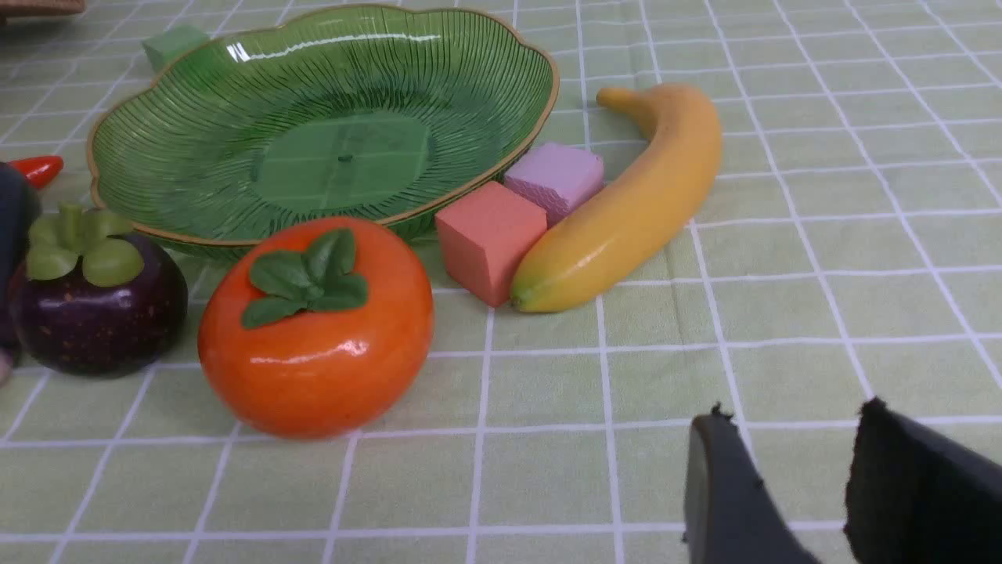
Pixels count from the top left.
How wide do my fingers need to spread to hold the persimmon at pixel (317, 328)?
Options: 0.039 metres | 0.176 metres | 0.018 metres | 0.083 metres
0.083 metres

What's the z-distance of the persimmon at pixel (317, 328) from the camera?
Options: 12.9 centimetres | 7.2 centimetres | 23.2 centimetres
23.2 centimetres

